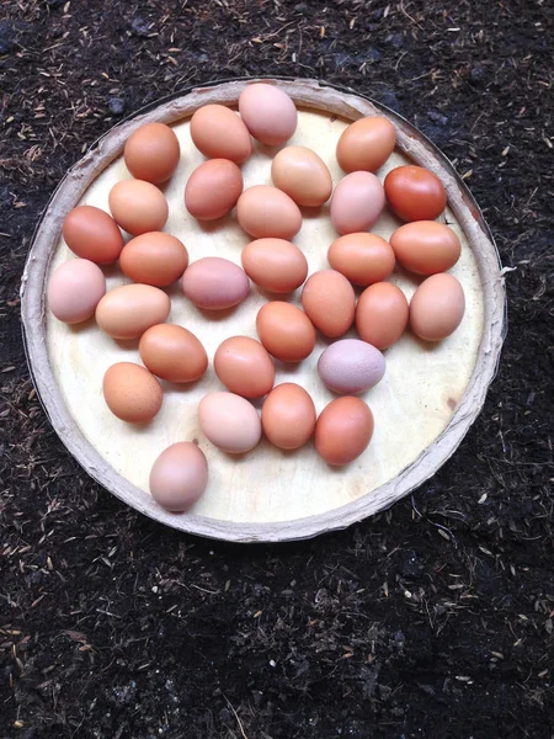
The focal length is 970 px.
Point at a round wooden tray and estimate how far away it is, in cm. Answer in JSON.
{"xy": [265, 474], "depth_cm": 77.5}
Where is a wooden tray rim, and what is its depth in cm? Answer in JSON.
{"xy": [184, 111], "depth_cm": 82.4}
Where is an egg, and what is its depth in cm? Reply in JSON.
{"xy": [132, 310], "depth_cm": 76.8}
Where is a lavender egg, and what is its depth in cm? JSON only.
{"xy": [351, 366], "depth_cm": 75.6}
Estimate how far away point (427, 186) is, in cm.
78.0
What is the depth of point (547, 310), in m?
0.88
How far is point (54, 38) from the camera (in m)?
0.94
